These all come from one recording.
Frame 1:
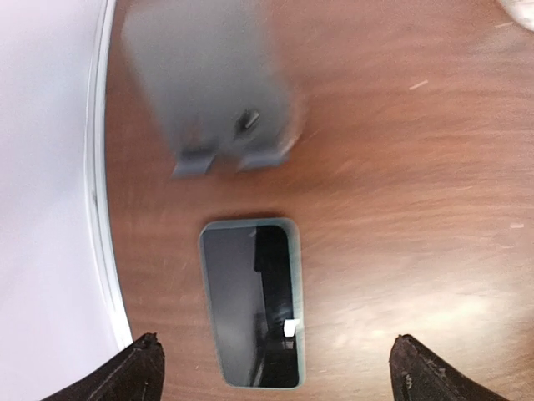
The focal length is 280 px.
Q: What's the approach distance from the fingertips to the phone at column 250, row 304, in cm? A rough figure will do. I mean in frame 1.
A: About 10 cm.
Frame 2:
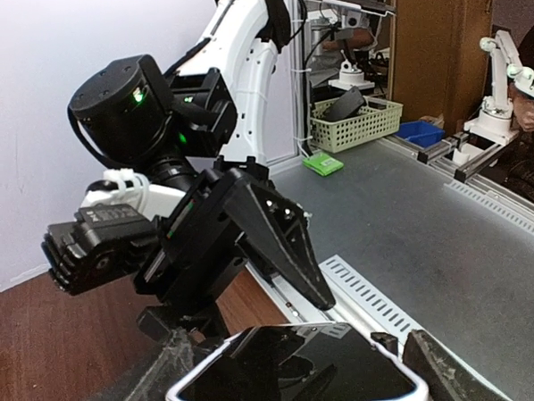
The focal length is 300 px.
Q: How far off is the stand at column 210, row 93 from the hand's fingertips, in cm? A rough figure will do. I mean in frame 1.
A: About 19 cm.
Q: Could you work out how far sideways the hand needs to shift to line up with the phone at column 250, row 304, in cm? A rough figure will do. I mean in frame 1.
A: Left by 2 cm.
